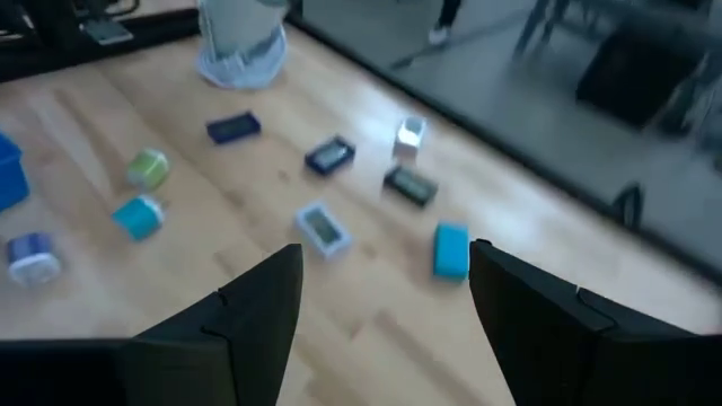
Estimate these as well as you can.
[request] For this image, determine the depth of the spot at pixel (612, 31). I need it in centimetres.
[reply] Around 220.4 centimetres.
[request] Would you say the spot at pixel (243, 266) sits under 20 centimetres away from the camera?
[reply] No
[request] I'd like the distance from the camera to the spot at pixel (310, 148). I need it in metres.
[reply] The camera is 0.496 metres from the spot at pixel (310, 148).
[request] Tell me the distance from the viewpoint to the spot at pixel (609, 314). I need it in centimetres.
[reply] I'd say 6.4 centimetres.
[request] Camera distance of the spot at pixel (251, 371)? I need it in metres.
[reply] The spot at pixel (251, 371) sits about 0.068 metres away.
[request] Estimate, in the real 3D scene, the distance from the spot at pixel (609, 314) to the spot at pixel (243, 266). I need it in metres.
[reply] roughly 0.342 metres
